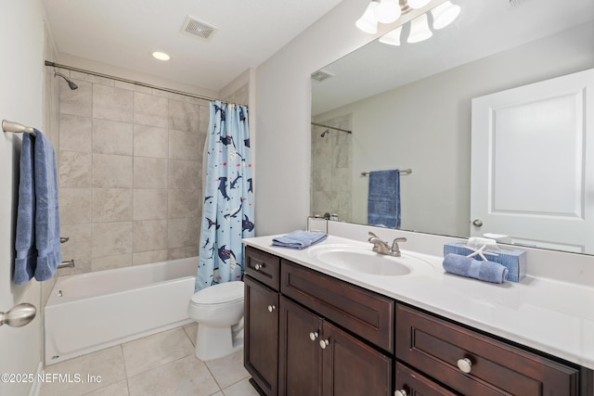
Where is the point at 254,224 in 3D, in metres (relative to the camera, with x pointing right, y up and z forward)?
(-0.41, -0.26, 2.51)

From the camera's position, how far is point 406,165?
1.38m

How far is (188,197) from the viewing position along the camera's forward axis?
2.95 meters

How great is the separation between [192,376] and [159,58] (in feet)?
8.47

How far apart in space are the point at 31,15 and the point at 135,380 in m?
2.10

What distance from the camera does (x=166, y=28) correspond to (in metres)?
1.92

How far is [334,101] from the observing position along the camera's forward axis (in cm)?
175

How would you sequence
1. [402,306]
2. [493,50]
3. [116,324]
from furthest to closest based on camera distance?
[116,324]
[493,50]
[402,306]

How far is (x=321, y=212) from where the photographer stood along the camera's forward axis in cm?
183

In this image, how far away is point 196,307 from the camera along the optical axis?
1.74m

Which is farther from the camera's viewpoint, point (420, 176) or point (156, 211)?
point (156, 211)

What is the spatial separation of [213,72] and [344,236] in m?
2.16

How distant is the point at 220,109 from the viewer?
7.54ft

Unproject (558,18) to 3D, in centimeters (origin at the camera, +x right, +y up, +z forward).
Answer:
(93, 64, 92)

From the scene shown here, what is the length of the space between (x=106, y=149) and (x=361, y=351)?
9.13ft

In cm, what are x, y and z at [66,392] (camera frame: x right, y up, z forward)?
(-134, -113, 150)

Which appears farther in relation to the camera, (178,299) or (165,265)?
(165,265)

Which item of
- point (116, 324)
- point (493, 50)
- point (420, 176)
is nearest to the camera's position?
point (493, 50)

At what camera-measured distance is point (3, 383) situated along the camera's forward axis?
92 cm

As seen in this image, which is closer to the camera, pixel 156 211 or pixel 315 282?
pixel 315 282

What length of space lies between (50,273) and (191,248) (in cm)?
192

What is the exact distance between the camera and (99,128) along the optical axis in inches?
95.8

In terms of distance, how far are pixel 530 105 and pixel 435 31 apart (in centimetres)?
59
